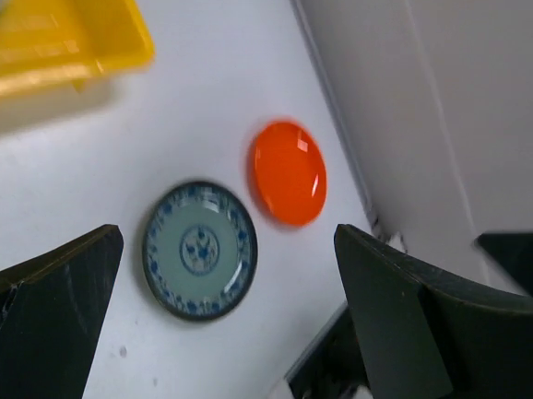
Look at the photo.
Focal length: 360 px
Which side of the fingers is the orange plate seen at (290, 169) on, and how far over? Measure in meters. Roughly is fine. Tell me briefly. About 0.08 meters to the right, I think.
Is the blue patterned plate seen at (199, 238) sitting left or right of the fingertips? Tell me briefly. Easy: left.
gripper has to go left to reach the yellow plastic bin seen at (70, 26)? Yes.
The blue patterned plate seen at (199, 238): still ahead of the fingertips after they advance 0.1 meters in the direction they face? Yes.
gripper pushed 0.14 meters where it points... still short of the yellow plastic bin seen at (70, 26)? Yes.
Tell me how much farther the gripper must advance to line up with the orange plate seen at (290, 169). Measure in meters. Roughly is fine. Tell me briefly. About 0.26 meters.
